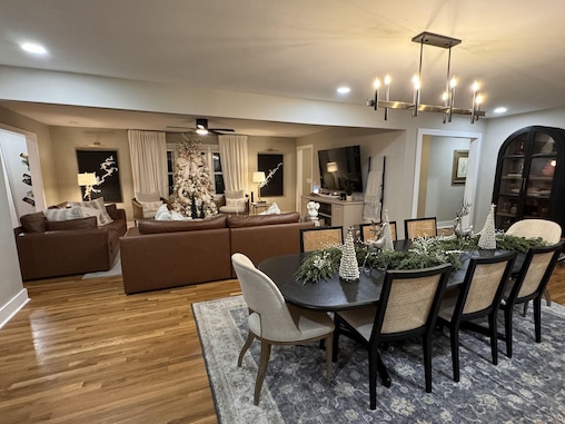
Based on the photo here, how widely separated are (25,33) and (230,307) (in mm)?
2785

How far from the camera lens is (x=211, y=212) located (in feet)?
15.7

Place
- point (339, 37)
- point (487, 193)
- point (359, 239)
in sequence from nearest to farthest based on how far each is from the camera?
point (339, 37), point (359, 239), point (487, 193)

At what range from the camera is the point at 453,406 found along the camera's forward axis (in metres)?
1.77

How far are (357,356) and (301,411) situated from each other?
701 millimetres

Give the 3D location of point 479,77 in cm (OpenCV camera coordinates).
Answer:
(207, -140, 308)

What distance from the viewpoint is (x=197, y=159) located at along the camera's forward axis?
15.6 feet

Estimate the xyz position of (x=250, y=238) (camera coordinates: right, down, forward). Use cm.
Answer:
(-40, 35, 382)

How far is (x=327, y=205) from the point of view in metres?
6.56

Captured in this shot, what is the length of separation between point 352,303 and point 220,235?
7.77 feet

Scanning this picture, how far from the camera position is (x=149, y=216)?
685cm

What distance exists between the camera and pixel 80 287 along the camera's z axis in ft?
12.0

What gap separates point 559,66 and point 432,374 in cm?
298

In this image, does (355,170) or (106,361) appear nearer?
(106,361)

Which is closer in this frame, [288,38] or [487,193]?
[288,38]

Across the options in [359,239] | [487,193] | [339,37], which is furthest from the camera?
[487,193]

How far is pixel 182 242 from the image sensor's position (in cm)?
354

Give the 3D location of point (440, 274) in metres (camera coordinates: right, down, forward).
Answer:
(0.93, 0.37, 1.69)

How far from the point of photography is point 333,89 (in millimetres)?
3626

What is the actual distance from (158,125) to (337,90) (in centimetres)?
422

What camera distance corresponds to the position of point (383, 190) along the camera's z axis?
5526 mm

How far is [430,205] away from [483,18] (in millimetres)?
5506

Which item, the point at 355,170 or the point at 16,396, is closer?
the point at 16,396
